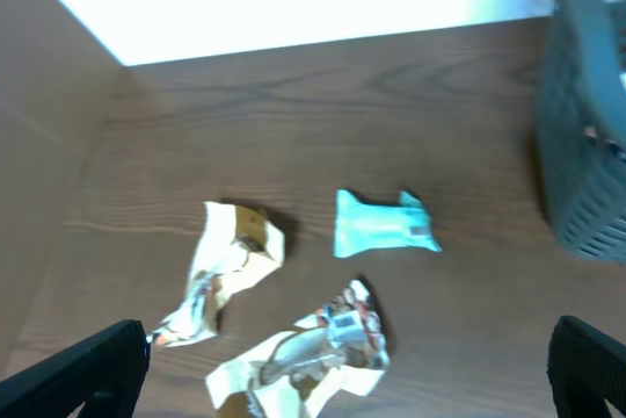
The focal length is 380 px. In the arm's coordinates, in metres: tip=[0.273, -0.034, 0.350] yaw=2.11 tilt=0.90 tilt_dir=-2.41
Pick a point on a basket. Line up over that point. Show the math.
Basket: pixel (619, 173)
Spot straight below the gripper: (399, 369)
Gap right in the image ≈ 0.159 m
Gap up in the image ≈ 0.112 m
Image right, in the arm's axes = (cos(yaw), sin(yaw)) = (cos(2.11), sin(2.11)) = (-0.513, 0.858)
Image up, in the arm's axes = (-sin(yaw), cos(yaw)) = (-0.858, -0.513)
Move = gap right × image right + gap up × image up = 0.159 × (-0.513, 0.858) + 0.112 × (-0.858, -0.513) = (-0.178, 0.079) m
New position = tip + move = (0.273, -0.034) + (-0.178, 0.079) = (0.095, 0.045) m
Distance to move = √((-0.178)² + 0.079²) = 0.195 m
Lined up already (within 0.02 m)? 0.195 ≥ 0.02, so no
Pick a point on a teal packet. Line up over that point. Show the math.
Teal packet: pixel (372, 226)
Spot straight below the gripper: (399, 369)
Gap right in the image ≈ -0.019 m
Gap up in the image ≈ 0.156 m
Image right, in the arm's axes = (cos(yaw), sin(yaw)) = (cos(2.11), sin(2.11)) = (-0.513, 0.858)
Image up, in the arm's axes = (-sin(yaw), cos(yaw)) = (-0.858, -0.513)
Move = gap right × image right + gap up × image up = -0.019 × (-0.513, 0.858) + 0.156 × (-0.858, -0.513) = (-0.124, -0.096) m
New position = tip + move = (0.273, -0.034) + (-0.124, -0.096) = (0.149, -0.130) m
Distance to move = √((-0.124)² + (-0.096)²) = 0.157 m
Lined up already (within 0.02 m)? 0.157 ≥ 0.02, so no
